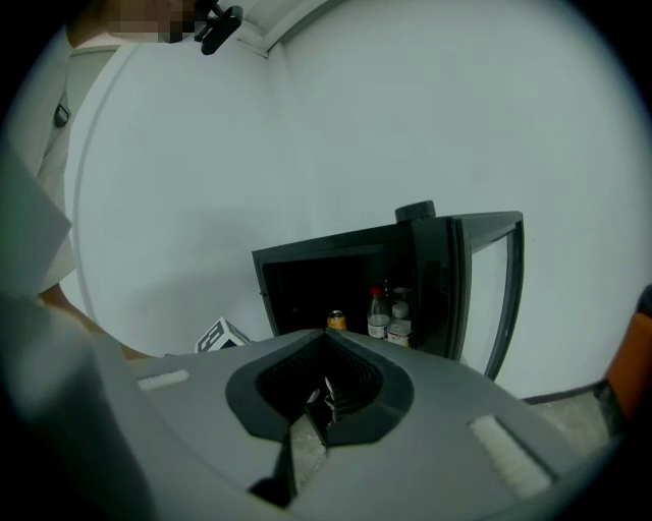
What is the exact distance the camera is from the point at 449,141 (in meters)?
0.36

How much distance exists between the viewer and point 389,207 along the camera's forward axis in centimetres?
53.6

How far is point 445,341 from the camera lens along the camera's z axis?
0.12m

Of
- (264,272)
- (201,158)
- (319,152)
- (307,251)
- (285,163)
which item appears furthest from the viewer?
(285,163)

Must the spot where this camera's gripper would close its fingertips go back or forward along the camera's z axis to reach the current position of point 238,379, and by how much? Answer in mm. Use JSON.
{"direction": "back", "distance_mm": 58}

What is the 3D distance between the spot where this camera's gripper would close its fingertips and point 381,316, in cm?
33.5

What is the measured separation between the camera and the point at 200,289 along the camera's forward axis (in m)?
0.45

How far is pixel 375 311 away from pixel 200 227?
0.65 meters

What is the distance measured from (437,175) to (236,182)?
78.3 cm

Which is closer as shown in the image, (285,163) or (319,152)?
(319,152)

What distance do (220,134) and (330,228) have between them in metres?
0.68

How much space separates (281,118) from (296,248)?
0.96 meters

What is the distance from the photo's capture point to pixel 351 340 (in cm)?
8.9

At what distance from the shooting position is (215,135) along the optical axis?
1.586 ft

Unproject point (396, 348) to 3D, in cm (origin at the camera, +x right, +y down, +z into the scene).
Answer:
(4.0, 5.2, 7.7)

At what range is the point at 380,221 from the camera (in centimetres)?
56.5

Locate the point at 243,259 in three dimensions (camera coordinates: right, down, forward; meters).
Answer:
(-0.346, 0.010, 0.592)

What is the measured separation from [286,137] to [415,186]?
0.74 metres

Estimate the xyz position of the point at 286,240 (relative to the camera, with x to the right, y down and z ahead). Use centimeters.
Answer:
(-20.8, -8.7, 76.6)

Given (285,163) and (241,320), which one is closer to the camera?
(241,320)

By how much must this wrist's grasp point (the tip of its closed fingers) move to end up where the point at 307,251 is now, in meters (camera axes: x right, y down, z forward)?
(-0.028, -0.063, 0.153)

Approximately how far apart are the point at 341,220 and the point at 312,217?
0.529 feet

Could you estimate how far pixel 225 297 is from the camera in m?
0.52

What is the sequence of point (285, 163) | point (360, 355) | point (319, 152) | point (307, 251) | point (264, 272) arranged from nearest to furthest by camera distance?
point (360, 355)
point (307, 251)
point (264, 272)
point (319, 152)
point (285, 163)

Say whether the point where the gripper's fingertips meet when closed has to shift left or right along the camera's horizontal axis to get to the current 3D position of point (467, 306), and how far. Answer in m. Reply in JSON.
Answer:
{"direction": "right", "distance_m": 0.130}

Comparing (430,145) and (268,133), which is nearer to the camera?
(430,145)

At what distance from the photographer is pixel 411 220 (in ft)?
0.43
